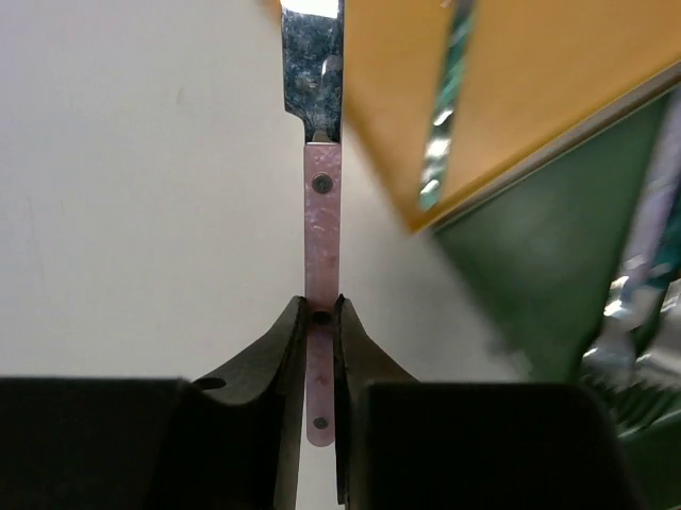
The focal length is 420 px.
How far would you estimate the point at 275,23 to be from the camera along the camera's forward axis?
0.273 meters

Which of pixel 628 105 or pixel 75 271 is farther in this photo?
pixel 75 271

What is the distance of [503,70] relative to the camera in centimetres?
24.6

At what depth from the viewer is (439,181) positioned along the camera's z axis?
10.39 inches

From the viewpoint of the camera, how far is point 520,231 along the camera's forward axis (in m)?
0.258

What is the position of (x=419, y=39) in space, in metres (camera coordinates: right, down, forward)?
(0.048, -0.136, 0.254)

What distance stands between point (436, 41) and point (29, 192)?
336 mm

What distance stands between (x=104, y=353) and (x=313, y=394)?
0.280m

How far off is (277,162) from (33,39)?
0.218 meters

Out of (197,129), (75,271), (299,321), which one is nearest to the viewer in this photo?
(299,321)

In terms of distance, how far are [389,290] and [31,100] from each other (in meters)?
0.317

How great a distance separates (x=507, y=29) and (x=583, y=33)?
0.137 feet

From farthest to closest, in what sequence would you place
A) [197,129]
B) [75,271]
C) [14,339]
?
1. [14,339]
2. [75,271]
3. [197,129]

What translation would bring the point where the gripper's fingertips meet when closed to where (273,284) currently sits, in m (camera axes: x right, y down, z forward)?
(-0.042, 0.000, 0.153)

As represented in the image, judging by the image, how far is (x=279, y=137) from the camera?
11.20 inches

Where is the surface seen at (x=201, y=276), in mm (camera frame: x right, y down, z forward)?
(-105, 12, 315)

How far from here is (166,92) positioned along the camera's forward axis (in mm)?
298

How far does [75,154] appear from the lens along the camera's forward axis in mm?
323

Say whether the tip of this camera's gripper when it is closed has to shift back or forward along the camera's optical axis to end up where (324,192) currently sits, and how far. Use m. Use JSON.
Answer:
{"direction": "back", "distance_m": 0.022}

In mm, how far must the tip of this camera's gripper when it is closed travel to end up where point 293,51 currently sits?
83

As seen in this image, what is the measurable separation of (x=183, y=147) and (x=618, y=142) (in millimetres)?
282

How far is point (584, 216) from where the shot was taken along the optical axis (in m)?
0.248

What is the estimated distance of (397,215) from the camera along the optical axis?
0.900 feet

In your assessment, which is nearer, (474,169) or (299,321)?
(299,321)

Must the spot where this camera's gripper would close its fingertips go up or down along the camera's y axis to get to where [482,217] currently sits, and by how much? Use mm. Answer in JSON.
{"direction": "up", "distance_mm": 44}

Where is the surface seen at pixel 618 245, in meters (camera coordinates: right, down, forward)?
(0.166, -0.009, 0.246)

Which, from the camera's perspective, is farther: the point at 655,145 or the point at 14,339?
the point at 14,339
